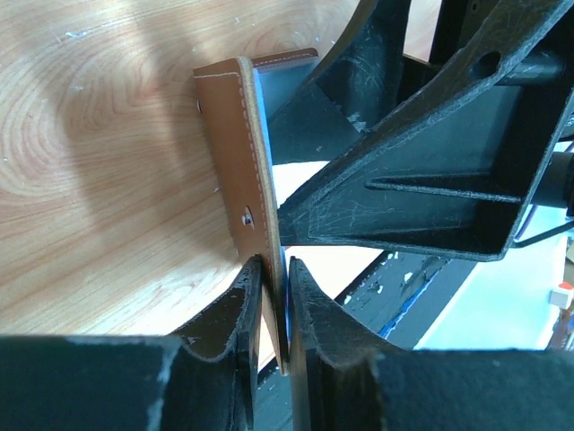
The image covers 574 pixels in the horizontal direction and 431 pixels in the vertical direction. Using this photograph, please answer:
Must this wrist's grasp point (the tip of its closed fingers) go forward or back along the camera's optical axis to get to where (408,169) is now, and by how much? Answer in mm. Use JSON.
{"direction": "back", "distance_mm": 21}

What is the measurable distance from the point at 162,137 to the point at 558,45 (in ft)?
0.468

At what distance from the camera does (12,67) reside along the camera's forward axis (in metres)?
0.128

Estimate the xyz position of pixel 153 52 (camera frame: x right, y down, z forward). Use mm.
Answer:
(-55, -67, 159)

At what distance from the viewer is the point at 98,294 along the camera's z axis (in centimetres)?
16.1

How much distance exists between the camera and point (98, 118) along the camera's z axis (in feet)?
0.489

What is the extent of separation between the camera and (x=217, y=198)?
19.4 cm

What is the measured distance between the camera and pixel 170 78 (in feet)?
0.545

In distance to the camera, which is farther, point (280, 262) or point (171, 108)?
point (171, 108)

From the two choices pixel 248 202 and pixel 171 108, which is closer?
pixel 248 202

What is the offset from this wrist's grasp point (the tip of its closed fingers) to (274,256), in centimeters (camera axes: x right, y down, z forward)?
(0.0, -0.6, -2.4)

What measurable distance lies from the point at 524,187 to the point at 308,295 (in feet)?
0.260

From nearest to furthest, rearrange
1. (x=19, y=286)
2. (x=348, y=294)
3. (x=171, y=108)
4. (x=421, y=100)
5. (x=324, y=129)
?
(x=421, y=100)
(x=19, y=286)
(x=171, y=108)
(x=324, y=129)
(x=348, y=294)

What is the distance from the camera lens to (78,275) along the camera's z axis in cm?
15.4

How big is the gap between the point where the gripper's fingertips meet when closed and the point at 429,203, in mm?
60

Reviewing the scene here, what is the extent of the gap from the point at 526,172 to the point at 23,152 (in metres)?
0.169

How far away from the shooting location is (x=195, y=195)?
0.185m

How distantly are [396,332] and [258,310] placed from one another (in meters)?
0.274

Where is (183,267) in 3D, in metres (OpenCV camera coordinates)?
(-0.050, 0.025, 0.187)

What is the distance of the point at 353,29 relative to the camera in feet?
0.579

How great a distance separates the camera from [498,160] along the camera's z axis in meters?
0.131

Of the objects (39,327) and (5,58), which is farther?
(39,327)

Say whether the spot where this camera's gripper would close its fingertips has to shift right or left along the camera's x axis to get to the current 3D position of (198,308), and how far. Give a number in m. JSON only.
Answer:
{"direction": "left", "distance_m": 0.041}

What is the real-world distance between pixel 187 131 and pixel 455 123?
0.112 meters

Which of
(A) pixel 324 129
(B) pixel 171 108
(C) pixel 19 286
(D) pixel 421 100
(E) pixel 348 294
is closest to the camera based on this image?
(D) pixel 421 100

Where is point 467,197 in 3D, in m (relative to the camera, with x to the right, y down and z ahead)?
(0.060, -0.006, 0.129)

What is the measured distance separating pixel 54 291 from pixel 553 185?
466 millimetres
